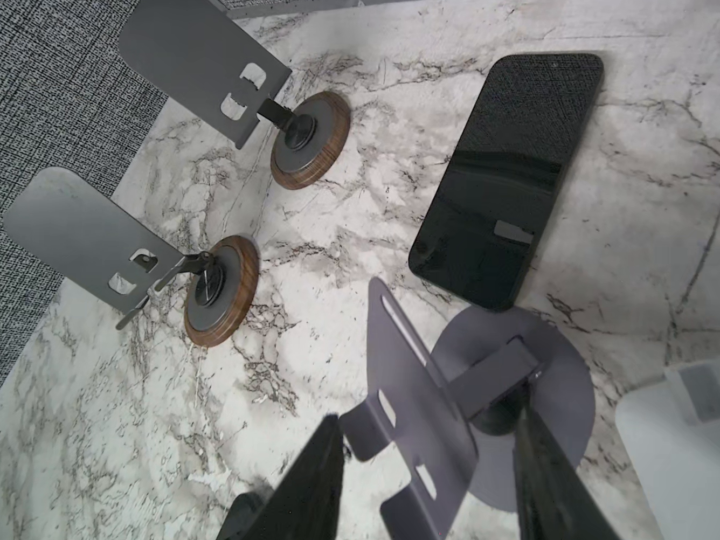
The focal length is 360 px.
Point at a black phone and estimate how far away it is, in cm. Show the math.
Pixel: (506, 181)
Opposite edges: (454, 294), (555, 53)
Apparent span = sqrt((555 - 454)^2 + (294 - 53)^2) = 261 px
True span: about 14.8 cm
Depth = focal length * true span / apparent span = 360 * 14.8 / 261 = 20.4 cm
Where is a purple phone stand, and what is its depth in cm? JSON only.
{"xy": [417, 424], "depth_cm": 11.5}
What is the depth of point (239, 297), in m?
0.297
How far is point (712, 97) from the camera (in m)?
0.173
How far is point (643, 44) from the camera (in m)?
0.201
